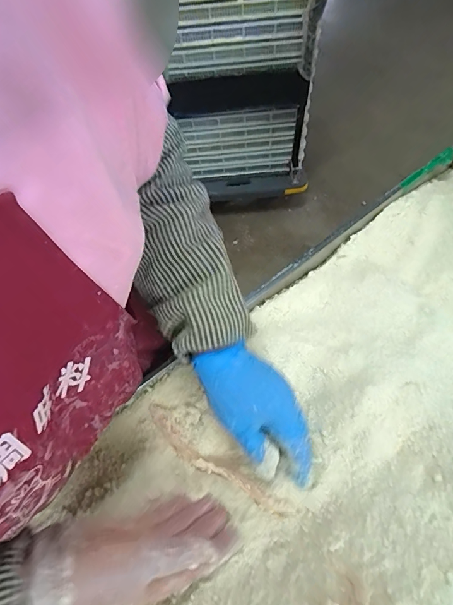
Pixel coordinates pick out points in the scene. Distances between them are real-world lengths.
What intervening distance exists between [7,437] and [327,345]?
355 mm

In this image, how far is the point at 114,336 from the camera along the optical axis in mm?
284

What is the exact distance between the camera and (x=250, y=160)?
1.604 meters

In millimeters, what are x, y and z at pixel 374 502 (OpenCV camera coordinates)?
(150, 202, 383)

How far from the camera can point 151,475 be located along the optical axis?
0.407 metres

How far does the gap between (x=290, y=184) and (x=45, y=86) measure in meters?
1.521

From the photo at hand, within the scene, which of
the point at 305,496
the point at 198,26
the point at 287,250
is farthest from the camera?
the point at 287,250

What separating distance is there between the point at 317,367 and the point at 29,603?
33.7cm

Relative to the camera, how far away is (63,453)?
0.889 ft

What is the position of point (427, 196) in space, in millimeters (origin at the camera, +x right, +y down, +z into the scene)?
(321, -169, 603)

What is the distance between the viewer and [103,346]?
275mm

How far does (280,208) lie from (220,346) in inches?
61.14

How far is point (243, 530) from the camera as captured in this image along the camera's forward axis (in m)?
0.373

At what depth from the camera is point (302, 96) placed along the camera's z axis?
1.326 metres

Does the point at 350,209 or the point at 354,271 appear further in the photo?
the point at 350,209

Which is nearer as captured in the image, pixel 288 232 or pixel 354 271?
pixel 354 271

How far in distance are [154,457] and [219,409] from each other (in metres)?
0.120

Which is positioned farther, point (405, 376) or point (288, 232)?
point (288, 232)

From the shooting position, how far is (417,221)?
578 mm

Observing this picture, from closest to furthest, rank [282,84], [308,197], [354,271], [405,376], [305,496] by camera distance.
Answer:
[305,496] → [405,376] → [354,271] → [282,84] → [308,197]

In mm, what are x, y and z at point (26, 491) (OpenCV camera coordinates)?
(-125, 118, 236)

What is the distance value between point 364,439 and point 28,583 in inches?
12.75

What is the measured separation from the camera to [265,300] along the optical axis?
0.501m
